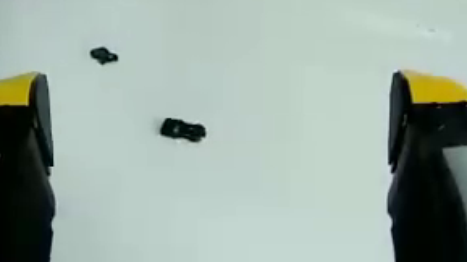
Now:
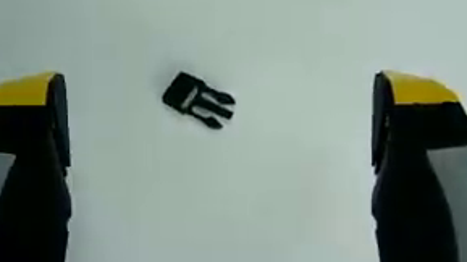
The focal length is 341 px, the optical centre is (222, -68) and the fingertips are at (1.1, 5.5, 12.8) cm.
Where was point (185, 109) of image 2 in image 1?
[175, 135]
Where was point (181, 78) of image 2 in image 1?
[168, 121]
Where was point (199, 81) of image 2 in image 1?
[179, 121]
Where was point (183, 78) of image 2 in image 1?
[169, 120]
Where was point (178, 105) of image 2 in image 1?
[170, 134]
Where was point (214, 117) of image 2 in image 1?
[193, 136]
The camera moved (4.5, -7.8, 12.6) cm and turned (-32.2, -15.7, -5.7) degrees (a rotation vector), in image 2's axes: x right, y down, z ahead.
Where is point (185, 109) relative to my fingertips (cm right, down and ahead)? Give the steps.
Match in image 1: (175, 135)
Lens distortion: too large to triangulate
Depth ≈ 14.6 cm
Right of the camera ≈ -1.8 cm
Down from the camera ≈ 8.4 cm
From the fingertips = (right, down, depth) − fingertips = (-1.8, 8.4, 14.6) − (1.1, 5.5, 12.8) = (-2.9, 2.9, 1.8) cm
Is that point where the fingertips would close? no
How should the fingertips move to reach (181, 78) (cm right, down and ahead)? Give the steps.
Match in image 1: (168, 121)
Lens distortion: too large to triangulate
Depth ≈ 15.8 cm
Right of the camera ≈ -2.0 cm
Down from the camera ≈ 7.3 cm
From the fingertips = (right, down, depth) − fingertips = (-2.0, 7.3, 15.8) − (1.1, 5.5, 12.8) = (-3.1, 1.8, 3.0) cm
Is that point where the fingertips would close? no
